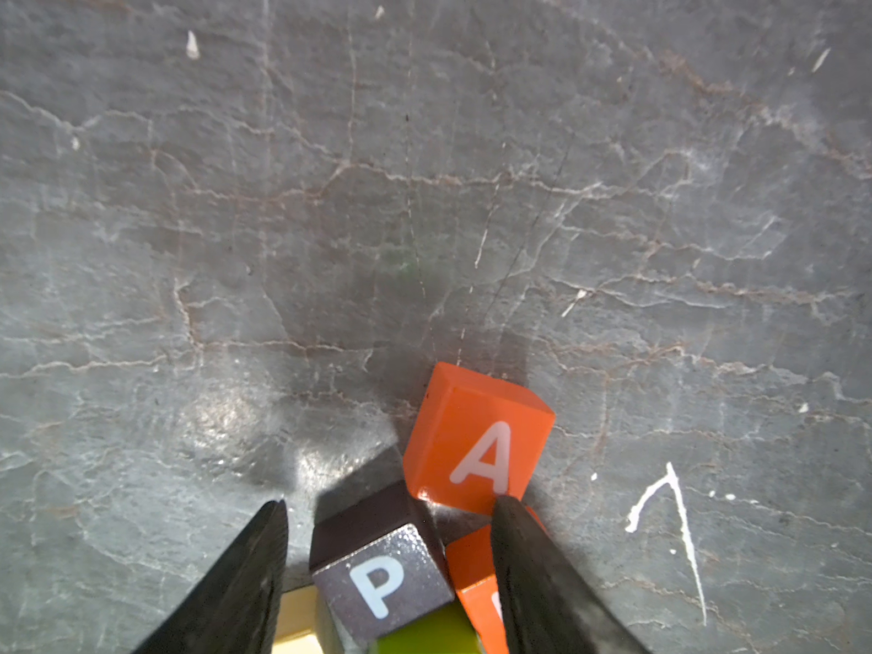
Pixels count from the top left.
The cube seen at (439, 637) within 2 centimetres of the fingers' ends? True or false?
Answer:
false
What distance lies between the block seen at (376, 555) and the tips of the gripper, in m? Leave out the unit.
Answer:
0.009
